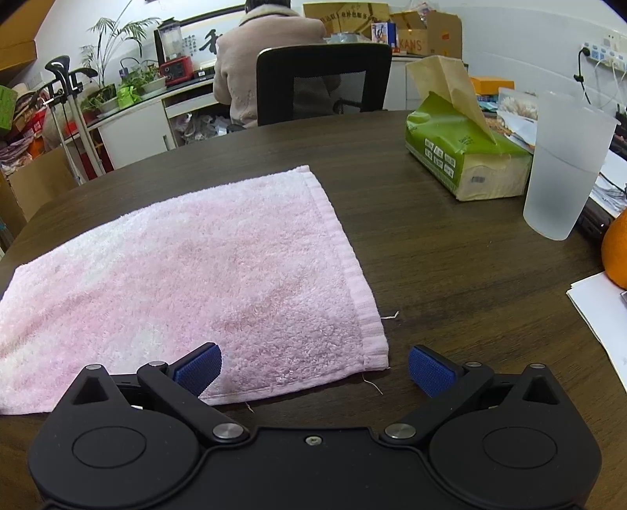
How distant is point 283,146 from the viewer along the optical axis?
40.1 centimetres

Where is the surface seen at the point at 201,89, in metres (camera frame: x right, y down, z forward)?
(-0.583, -0.944, 1.182)

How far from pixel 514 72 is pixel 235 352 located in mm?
1615

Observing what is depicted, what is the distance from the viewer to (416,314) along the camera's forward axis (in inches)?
6.97

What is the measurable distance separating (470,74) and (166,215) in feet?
5.929

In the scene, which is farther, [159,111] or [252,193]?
[159,111]

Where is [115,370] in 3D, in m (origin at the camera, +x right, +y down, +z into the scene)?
(-0.138, 0.065, 0.159)

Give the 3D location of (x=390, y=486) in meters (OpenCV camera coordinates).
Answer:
(0.013, 0.037, 0.041)

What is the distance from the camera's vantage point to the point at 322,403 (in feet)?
0.472

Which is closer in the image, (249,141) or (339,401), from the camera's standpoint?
(339,401)

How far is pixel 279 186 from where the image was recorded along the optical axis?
301mm

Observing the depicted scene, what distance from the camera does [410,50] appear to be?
52.70 inches

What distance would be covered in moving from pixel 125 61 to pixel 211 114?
0.846 metres

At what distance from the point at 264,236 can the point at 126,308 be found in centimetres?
13.1

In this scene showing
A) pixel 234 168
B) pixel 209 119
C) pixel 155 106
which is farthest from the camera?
pixel 209 119

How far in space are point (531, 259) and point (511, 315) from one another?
0.073 metres

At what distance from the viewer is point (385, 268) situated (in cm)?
20.8

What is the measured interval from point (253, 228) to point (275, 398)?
5.97 inches

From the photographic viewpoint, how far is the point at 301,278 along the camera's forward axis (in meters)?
0.204

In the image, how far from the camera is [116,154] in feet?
4.032

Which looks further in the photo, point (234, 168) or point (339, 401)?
point (234, 168)

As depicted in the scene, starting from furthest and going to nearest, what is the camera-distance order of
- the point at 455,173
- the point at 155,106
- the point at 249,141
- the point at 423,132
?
the point at 155,106
the point at 249,141
the point at 423,132
the point at 455,173

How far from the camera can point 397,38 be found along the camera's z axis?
4.163 feet
